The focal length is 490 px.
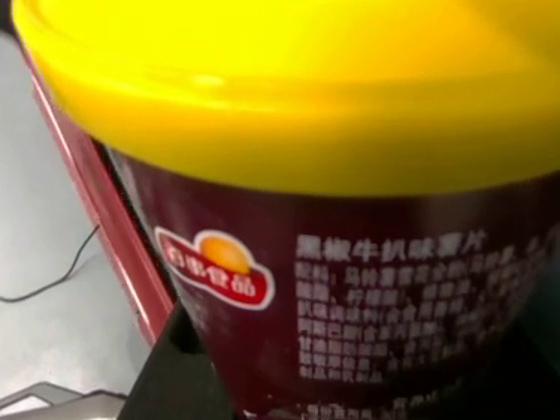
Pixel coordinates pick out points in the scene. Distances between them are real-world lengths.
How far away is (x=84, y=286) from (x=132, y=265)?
1.026m

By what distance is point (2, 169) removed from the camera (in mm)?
1429

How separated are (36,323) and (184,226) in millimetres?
1377

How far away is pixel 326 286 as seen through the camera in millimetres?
52

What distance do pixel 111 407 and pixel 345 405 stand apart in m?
1.021

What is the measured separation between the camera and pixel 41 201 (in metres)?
1.385

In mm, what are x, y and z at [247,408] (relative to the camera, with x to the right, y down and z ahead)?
(-5, 30, 74)

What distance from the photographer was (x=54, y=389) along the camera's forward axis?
3.262 feet

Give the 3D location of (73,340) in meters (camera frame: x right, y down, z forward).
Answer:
(-0.521, 0.329, 1.230)

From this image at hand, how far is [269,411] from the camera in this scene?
0.071 m

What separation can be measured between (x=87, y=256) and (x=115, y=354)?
11.37 inches

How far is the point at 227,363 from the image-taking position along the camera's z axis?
0.069m

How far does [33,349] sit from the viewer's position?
1.219 meters

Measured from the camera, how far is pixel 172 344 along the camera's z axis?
87 mm

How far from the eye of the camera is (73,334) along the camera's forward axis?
123.8cm

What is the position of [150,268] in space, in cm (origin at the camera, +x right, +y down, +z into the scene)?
(-9.4, 4.3, 35.5)

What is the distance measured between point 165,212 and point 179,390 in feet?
0.135
